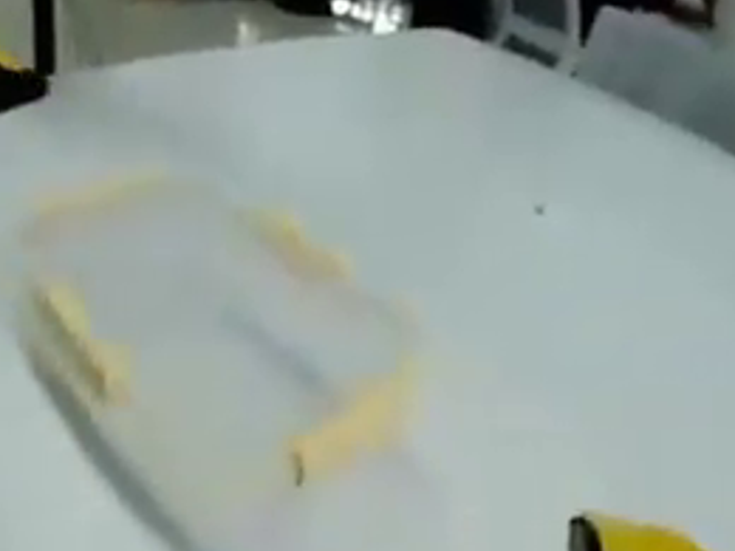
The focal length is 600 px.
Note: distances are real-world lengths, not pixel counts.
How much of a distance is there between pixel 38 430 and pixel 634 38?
1.09 metres

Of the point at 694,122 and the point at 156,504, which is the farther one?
the point at 694,122

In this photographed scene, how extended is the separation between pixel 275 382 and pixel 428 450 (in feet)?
0.26

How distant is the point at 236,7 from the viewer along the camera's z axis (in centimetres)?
462.5

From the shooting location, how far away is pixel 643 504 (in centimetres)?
26.0

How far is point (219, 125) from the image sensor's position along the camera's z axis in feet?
1.72

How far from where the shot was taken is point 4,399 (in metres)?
0.23

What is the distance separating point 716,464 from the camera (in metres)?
0.29

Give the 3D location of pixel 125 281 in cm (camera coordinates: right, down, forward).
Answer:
(-13.6, 0.4, 31.9)

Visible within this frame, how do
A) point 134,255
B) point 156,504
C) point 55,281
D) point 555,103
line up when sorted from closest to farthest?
point 156,504
point 55,281
point 134,255
point 555,103

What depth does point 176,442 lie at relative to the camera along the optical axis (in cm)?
24.0

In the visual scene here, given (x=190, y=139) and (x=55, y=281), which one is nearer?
(x=55, y=281)

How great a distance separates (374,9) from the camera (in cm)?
477.8

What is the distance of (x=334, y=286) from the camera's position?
355 millimetres

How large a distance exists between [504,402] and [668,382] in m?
0.13

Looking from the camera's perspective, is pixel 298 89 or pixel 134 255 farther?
pixel 298 89

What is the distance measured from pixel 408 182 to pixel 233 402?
28.2 centimetres

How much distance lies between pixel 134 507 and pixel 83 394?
6.6cm

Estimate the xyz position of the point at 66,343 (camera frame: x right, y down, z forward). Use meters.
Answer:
(-0.148, 0.035, 0.270)

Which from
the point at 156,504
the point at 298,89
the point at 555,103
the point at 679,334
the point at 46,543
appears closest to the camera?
the point at 46,543

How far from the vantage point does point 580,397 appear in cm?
31.6

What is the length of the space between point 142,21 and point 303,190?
13.799 ft

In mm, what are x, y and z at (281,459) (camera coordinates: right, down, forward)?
(-35, 79, 246)
